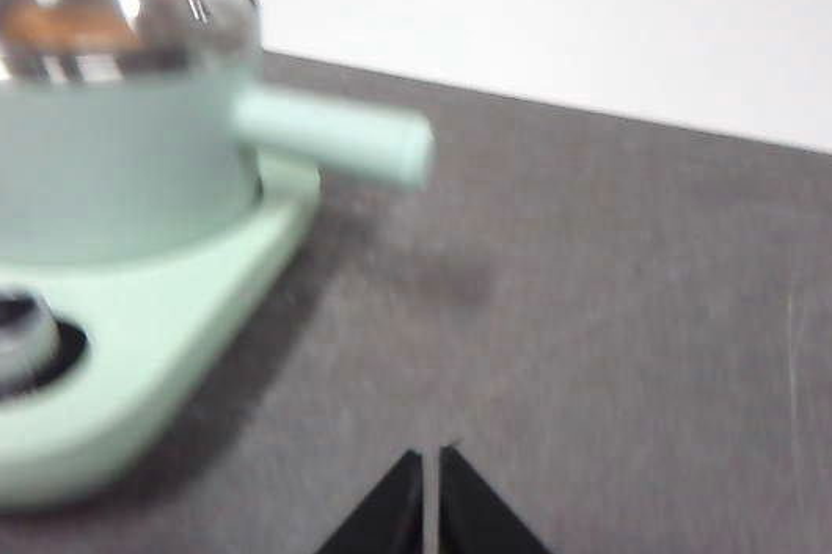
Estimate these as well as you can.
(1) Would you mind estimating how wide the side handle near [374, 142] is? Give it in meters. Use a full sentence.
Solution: The physical width of the side handle near [374, 142] comes out to 0.031 m.
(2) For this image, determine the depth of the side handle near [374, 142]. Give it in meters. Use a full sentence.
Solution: The side handle near [374, 142] is at a depth of 0.290 m.
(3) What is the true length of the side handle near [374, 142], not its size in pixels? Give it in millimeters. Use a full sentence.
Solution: Taking its longest dimension, the side handle near [374, 142] measures about 85 mm.
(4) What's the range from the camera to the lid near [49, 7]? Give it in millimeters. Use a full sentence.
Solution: From where the picture was taken, the lid near [49, 7] is about 293 mm away.
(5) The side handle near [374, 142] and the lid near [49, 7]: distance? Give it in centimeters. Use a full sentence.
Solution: The lid near [49, 7] lies at a distance from the side handle near [374, 142] of about 14.5 cm.
